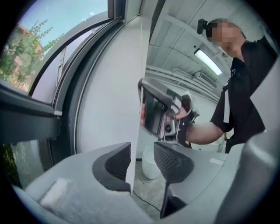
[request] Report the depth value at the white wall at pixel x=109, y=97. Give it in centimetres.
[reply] 22.3 centimeters.
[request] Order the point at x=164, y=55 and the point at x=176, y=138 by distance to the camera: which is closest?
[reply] The point at x=176, y=138.
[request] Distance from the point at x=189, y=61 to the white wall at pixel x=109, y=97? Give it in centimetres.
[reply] 223.9 centimeters.
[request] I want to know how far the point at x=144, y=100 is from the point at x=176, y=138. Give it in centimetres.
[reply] 10.5 centimeters.
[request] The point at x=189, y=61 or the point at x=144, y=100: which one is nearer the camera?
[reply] The point at x=144, y=100.
